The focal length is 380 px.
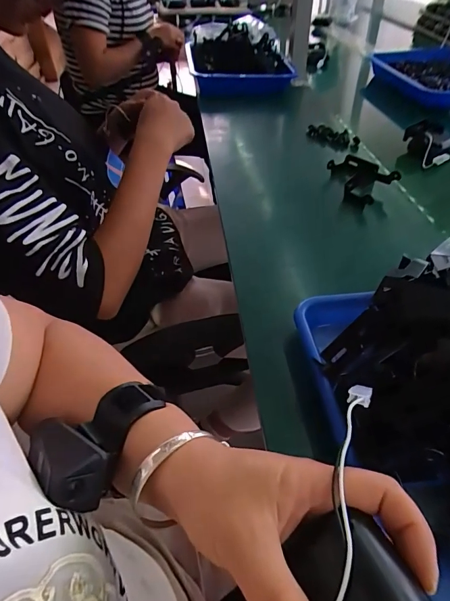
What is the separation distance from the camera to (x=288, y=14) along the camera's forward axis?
6.595 ft

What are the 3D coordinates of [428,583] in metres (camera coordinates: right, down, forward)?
(0.085, 0.119, 0.160)

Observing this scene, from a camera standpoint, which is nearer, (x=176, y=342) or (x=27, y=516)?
(x=27, y=516)

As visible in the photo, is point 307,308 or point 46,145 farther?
point 46,145

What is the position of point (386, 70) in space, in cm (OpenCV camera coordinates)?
(42.2, -60.2, 100.1)

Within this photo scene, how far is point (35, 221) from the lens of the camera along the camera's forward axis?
464 millimetres

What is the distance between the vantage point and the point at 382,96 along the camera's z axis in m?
1.113

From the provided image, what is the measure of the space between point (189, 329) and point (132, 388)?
0.393 metres

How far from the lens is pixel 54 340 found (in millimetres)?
300

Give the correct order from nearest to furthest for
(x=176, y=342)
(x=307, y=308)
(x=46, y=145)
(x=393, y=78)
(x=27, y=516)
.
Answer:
(x=27, y=516), (x=307, y=308), (x=46, y=145), (x=176, y=342), (x=393, y=78)

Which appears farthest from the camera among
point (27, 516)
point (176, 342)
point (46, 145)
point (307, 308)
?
point (176, 342)

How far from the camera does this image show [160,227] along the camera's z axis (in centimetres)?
79.6

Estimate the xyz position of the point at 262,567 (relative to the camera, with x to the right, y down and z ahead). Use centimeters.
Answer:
(1.6, 11.2, 16.0)

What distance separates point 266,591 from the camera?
15.7 centimetres

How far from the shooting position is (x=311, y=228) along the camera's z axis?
1069 mm

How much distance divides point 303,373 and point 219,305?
0.343 meters

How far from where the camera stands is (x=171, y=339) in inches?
25.88

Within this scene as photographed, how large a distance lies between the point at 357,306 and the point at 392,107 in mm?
1012

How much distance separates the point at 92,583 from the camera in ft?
0.626

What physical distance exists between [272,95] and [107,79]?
2.973 ft

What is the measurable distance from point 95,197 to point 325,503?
0.610 m

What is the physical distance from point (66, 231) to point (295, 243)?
0.790 m

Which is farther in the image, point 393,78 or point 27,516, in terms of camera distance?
point 393,78
